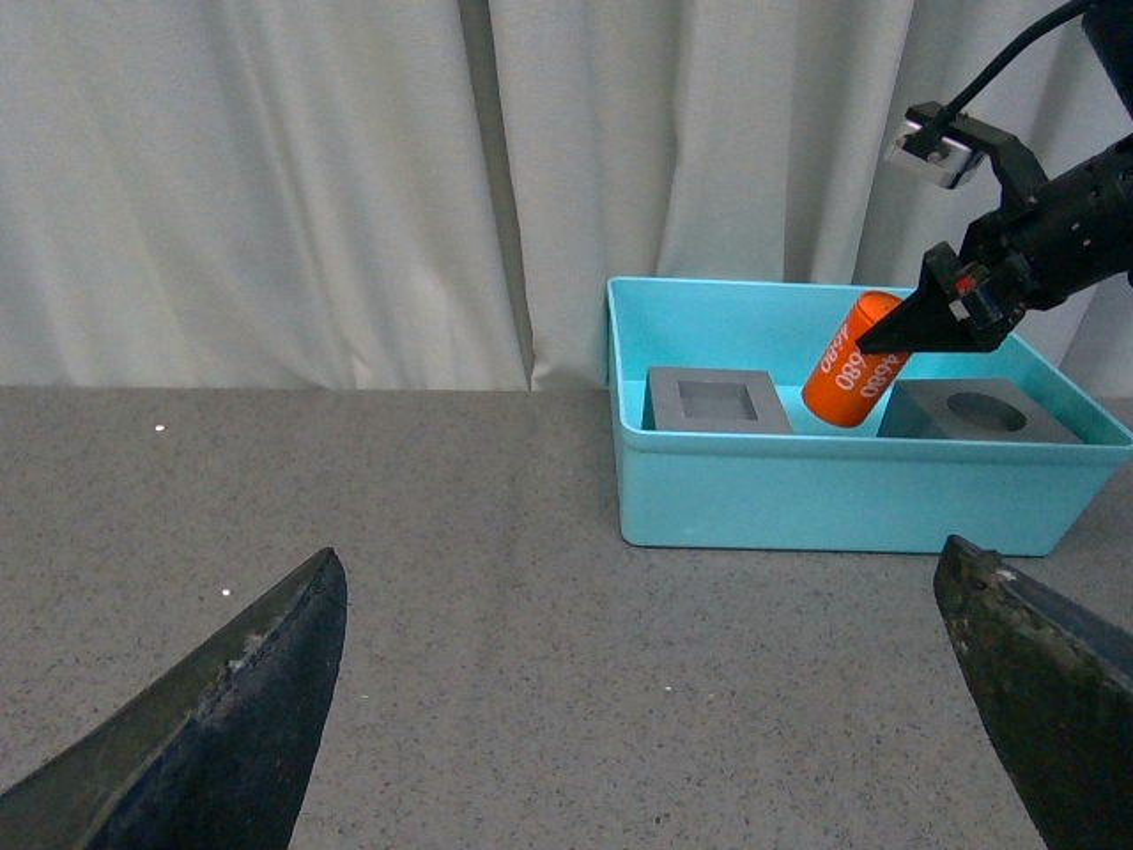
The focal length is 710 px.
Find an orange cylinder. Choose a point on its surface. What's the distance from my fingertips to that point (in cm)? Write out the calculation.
Where the fingertips would meet: at (637, 564), depth ≈ 10.2 cm
Orange cylinder: at (847, 381), depth ≈ 48.3 cm
Ahead = object depth - fingertip depth = 48.3 - 10.2 = 38.1 cm
Right of the fingertips ≈ 18.3 cm
Down from the fingertips ≈ -5.6 cm
Distance = √(ahead² + right² + down²) = √(38.1² + 18.3² + (-5.6)²) = 42.6 cm
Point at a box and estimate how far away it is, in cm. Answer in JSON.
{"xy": [824, 486], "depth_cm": 44.1}
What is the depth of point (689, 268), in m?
0.607
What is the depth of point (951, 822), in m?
0.331
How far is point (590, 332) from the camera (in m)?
0.609
